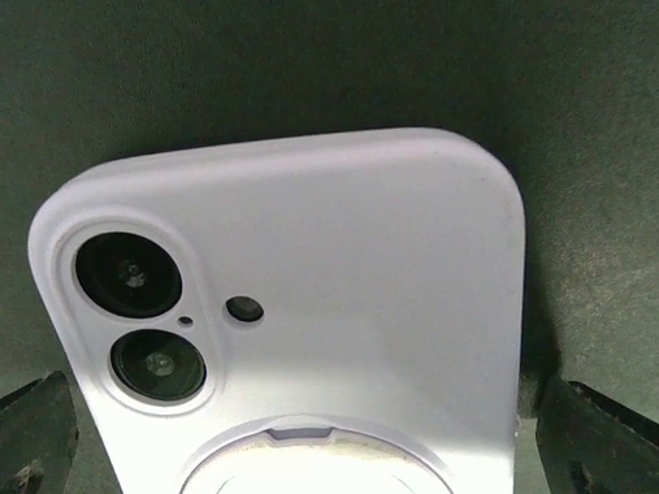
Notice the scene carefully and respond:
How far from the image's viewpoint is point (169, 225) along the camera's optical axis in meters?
0.07

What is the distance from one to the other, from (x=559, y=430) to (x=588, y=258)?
0.03 metres

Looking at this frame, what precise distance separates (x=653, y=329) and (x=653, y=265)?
0.044ft

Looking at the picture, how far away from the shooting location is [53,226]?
0.08m

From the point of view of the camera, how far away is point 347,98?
7.9 centimetres

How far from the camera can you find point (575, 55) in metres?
0.08

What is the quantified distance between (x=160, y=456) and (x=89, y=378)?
2.0cm

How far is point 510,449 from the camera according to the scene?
91mm

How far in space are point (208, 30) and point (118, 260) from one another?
39mm

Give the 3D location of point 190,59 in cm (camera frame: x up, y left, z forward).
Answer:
(2.9, 2.2, 7.7)

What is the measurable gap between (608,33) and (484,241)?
3.5 cm

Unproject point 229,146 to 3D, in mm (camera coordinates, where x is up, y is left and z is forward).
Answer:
(15, 15, 77)

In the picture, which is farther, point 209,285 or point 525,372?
point 525,372

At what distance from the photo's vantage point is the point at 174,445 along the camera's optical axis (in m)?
0.09

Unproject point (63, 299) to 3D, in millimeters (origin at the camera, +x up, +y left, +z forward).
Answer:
(-9, 43, 81)

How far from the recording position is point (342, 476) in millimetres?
89

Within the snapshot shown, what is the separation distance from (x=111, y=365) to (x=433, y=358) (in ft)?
0.18

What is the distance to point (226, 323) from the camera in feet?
0.26

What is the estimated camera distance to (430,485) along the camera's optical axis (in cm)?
9.0
